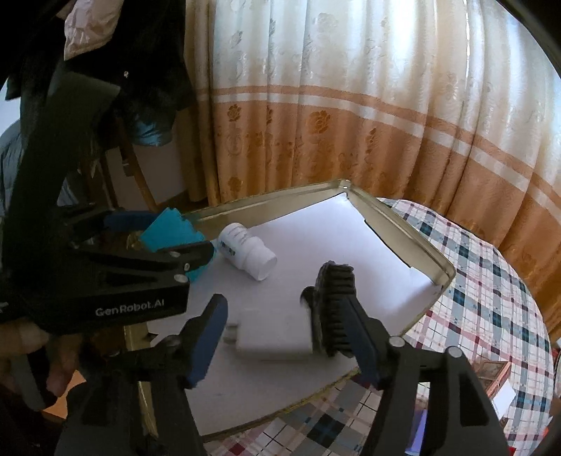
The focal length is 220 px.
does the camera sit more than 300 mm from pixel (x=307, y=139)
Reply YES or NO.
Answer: YES
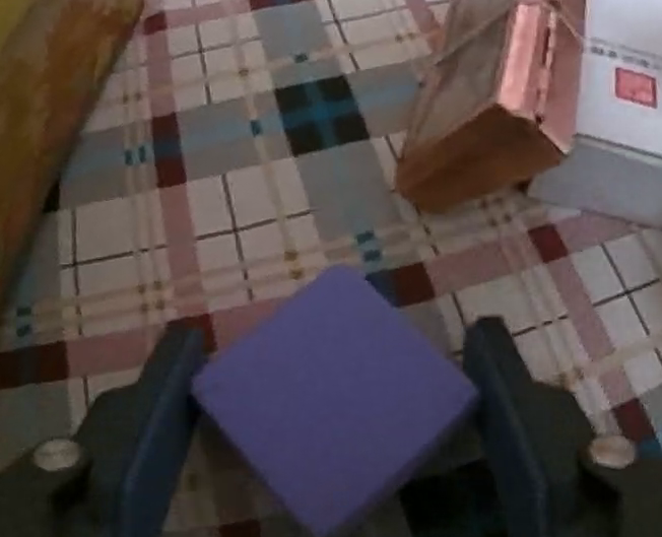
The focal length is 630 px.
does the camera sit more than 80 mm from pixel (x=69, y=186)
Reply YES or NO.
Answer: YES
